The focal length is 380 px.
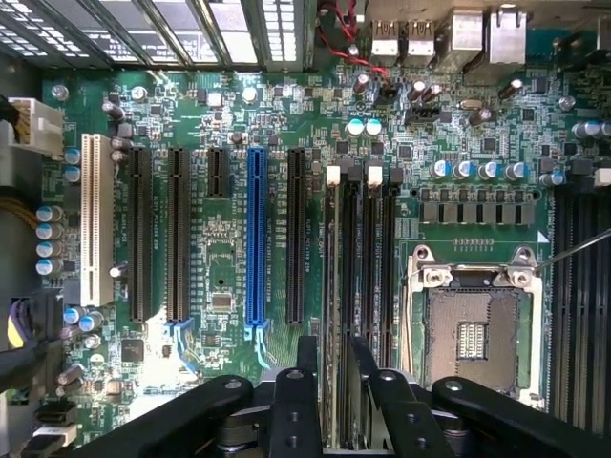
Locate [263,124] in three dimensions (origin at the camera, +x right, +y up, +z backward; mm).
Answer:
(-22, 58, -200)

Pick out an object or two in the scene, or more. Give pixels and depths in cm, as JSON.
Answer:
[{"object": "ram", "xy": [333, 315], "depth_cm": 20.1}]

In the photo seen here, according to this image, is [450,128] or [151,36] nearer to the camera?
[151,36]

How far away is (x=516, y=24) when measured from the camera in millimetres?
171

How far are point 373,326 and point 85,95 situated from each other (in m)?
0.197

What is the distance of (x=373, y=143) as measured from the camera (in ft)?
0.659

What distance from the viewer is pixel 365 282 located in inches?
7.88

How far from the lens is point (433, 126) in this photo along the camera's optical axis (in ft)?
0.659

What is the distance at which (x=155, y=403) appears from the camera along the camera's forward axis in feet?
0.660

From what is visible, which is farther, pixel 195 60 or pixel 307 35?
pixel 195 60

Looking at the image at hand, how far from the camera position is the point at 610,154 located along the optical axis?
0.665 feet

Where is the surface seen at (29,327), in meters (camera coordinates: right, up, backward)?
(-0.125, -0.043, -0.168)

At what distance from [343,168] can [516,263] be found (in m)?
0.107

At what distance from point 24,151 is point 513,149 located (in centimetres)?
25.6

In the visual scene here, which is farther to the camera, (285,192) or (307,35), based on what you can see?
(285,192)

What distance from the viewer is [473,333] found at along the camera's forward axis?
0.661 ft

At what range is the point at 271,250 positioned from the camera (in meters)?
0.201

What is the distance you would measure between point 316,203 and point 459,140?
0.084 metres
